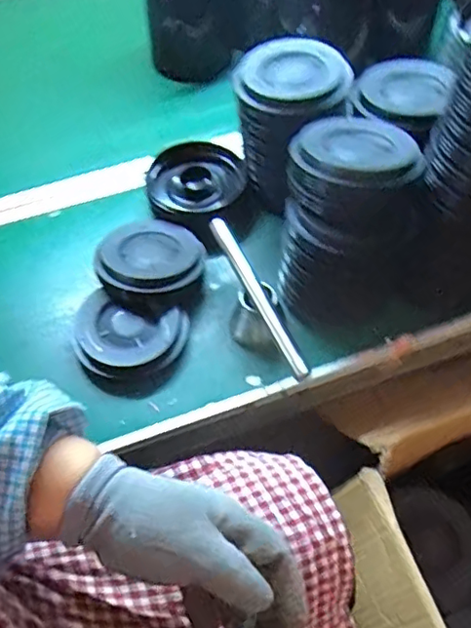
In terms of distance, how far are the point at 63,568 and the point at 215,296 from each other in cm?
33.9

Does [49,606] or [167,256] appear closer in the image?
[49,606]

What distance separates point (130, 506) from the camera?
31.3 centimetres

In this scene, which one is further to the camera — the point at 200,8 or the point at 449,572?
the point at 200,8

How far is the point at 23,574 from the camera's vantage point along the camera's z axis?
1.284ft

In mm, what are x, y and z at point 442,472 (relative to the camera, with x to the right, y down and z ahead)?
(246, 189, 688)

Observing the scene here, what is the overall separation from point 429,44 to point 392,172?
0.475 metres

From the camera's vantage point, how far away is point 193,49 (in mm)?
850

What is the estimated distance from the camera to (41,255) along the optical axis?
0.679 m

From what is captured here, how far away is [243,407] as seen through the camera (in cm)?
58.2

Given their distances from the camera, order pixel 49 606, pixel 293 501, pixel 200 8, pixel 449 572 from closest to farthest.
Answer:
pixel 49 606
pixel 293 501
pixel 449 572
pixel 200 8

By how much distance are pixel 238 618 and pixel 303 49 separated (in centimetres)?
56.1

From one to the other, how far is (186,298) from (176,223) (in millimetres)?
107

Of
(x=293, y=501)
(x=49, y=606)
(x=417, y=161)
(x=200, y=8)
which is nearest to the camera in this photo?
(x=49, y=606)

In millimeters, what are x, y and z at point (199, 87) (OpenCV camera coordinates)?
(-56, -350, 878)

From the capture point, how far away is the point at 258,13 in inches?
32.78

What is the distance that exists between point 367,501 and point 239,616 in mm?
211

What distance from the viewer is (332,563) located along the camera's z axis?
1.394 ft

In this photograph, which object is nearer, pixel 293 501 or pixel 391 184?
pixel 293 501

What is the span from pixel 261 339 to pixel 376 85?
0.313m

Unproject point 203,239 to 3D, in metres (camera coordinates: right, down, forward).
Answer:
(-0.039, -0.089, 0.676)

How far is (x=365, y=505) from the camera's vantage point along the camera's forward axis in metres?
0.563

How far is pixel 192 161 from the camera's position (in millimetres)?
704
